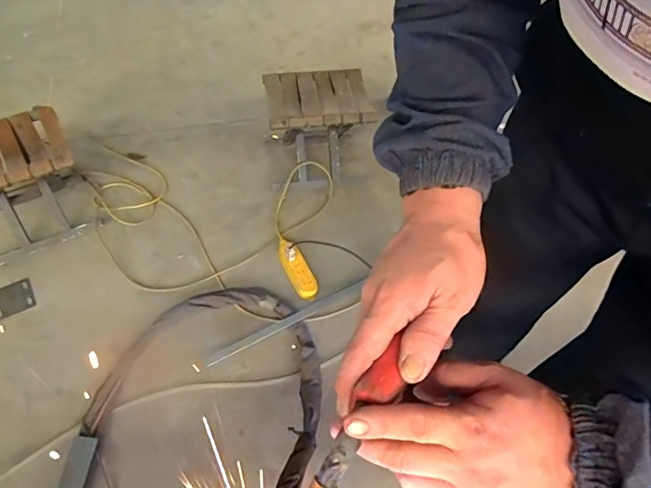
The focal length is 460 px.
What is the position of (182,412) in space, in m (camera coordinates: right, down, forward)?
(-0.346, 0.406, 1.097)

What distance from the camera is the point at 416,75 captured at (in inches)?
15.23

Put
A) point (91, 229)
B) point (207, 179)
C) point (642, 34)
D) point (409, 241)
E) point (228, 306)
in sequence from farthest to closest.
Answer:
point (207, 179), point (91, 229), point (228, 306), point (409, 241), point (642, 34)

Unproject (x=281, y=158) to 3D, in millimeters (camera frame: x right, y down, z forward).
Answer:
(-165, -317, 1706)

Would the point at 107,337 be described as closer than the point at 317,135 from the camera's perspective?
Yes

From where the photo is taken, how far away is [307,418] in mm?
1033

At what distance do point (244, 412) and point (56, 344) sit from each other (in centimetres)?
52.2

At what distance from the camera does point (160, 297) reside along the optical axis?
4.122 feet

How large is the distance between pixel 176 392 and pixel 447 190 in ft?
3.222

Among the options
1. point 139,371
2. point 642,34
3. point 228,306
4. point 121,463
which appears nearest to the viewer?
point 642,34

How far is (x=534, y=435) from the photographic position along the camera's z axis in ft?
1.002

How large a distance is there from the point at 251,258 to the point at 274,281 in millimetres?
99

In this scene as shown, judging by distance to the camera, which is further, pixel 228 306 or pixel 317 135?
pixel 317 135

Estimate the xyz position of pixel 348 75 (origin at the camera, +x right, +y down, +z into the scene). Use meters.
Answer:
(0.072, -0.543, 1.505)

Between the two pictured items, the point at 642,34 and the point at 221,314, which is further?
the point at 221,314

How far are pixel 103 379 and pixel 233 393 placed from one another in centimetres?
31.5

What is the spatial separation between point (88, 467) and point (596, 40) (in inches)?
45.23

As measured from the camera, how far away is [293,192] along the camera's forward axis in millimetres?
1531

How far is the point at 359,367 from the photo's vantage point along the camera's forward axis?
1.033 ft

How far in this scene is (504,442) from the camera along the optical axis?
300 mm

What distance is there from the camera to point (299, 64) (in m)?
2.208

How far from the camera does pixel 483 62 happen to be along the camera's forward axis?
0.364 metres

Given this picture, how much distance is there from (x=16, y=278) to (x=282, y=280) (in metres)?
0.758
